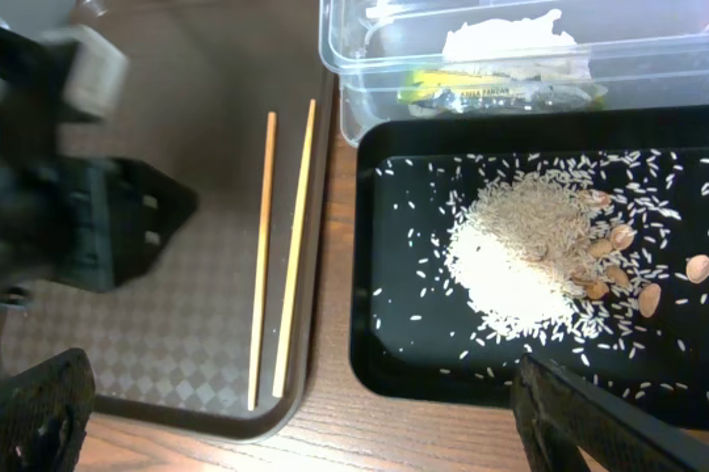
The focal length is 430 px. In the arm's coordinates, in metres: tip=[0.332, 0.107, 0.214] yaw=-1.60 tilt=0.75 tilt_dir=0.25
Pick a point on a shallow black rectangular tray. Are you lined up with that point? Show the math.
Shallow black rectangular tray: pixel (401, 352)
Where the gripper would land if lowered vertically: (374, 371)
Error right in the image ≈ 0.019 m
Error up in the image ≈ 0.014 m
Image right, in the arm's axes = (cos(yaw), sin(yaw)) = (cos(-1.60), sin(-1.60)) = (-0.029, -1.000)
Image up, in the arm's axes = (-sin(yaw), cos(yaw)) = (1.000, -0.029)
Move = error right × image right + error up × image up = 0.019 × (-0.029, -1.000) + 0.014 × (1.000, -0.029) = (0.013, -0.019) m
Goal = tip + move = (0.332, 0.107) + (0.013, -0.019) = (0.345, 0.088) m
Length of the move = √(0.013² + (-0.019)²) = 0.023 m
Lined up (within 0.02 m)? 0.023 ≥ 0.02, so no
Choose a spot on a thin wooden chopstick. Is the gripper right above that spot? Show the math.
Thin wooden chopstick: pixel (281, 366)
Where the gripper would land if lowered vertically: (374, 371)
Error right in the image ≈ -0.067 m
Error up in the image ≈ 0.002 m
Image right, in the arm's axes = (cos(yaw), sin(yaw)) = (cos(-1.60), sin(-1.60)) = (-0.029, -1.000)
Image up, in the arm's axes = (-sin(yaw), cos(yaw)) = (1.000, -0.029)
Move = error right × image right + error up × image up = -0.067 × (-0.029, -1.000) + 0.002 × (1.000, -0.029) = (0.004, 0.067) m
Goal = tip + move = (0.332, 0.107) + (0.004, 0.067) = (0.336, 0.174) m
Length of the move = √(0.004² + 0.067²) = 0.067 m
Lined up (within 0.02 m)? 0.067 ≥ 0.02, so no
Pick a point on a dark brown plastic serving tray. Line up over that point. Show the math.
Dark brown plastic serving tray: pixel (223, 54)
Where the gripper would land if lowered vertically: (374, 371)
Error right in the image ≈ -0.128 m
Error up in the image ≈ 0.282 m
Image right, in the arm's axes = (cos(yaw), sin(yaw)) = (cos(-1.60), sin(-1.60)) = (-0.029, -1.000)
Image up, in the arm's axes = (-sin(yaw), cos(yaw)) = (1.000, -0.029)
Move = error right × image right + error up × image up = -0.128 × (-0.029, -1.000) + 0.282 × (1.000, -0.029) = (0.286, 0.120) m
Goal = tip + move = (0.332, 0.107) + (0.286, 0.120) = (0.618, 0.227) m
Length of the move = √(0.286² + 0.120²) = 0.310 m
Already lined up (within 0.02 m)? 0.310 ≥ 0.02, so no
